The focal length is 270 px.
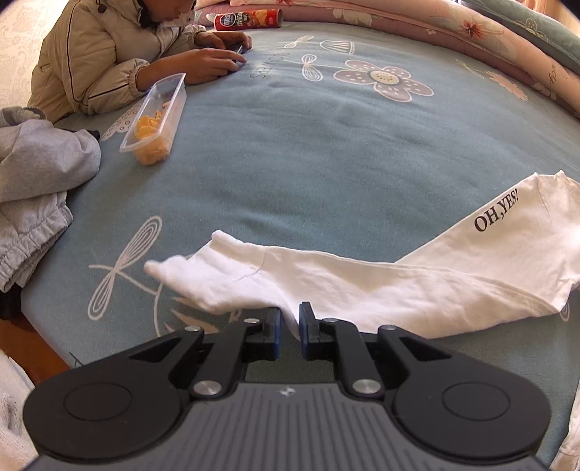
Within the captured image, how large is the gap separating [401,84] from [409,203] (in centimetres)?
28.7

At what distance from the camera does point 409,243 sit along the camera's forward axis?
0.221 meters

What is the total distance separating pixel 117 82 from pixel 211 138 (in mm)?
282

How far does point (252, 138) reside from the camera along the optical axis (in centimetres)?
30.6

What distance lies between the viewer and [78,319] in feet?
0.654

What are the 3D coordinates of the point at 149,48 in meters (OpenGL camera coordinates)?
(-0.289, 0.414, -0.400)

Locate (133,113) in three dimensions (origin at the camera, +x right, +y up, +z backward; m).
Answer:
(-0.275, 0.234, -0.384)

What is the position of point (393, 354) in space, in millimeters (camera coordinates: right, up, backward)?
(35, -36, -78)

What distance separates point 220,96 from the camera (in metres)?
0.371

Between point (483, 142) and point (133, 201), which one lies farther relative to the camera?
point (483, 142)

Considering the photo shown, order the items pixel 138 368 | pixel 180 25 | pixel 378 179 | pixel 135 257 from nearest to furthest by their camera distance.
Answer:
pixel 138 368 < pixel 135 257 < pixel 378 179 < pixel 180 25

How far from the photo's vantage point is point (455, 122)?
0.323 m

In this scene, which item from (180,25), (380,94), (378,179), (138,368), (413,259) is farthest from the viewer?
(180,25)

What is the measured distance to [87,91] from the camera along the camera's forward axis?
363 millimetres

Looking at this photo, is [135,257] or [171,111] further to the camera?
[171,111]

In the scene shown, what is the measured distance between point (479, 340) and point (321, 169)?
0.728ft

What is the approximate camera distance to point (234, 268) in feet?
0.591

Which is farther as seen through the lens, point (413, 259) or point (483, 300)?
point (413, 259)

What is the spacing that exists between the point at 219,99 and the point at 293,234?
27.7 cm

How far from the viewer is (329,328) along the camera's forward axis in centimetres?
9.7

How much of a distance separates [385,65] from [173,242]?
511 mm

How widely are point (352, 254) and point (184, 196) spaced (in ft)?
0.580

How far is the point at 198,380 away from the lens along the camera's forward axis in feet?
0.208
